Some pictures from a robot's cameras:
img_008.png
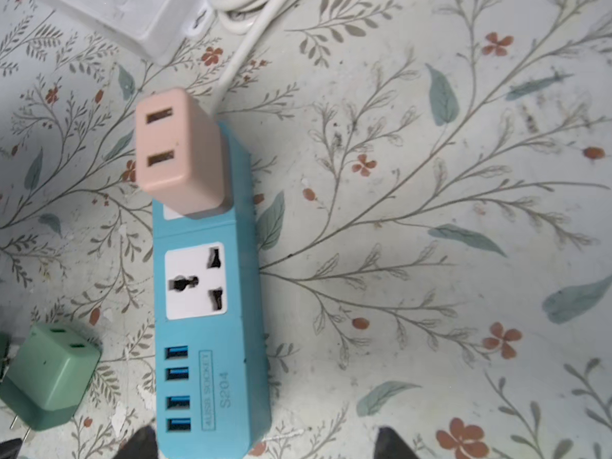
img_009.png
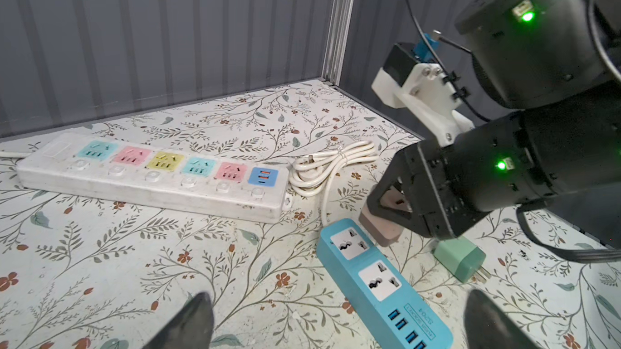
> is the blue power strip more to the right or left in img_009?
right
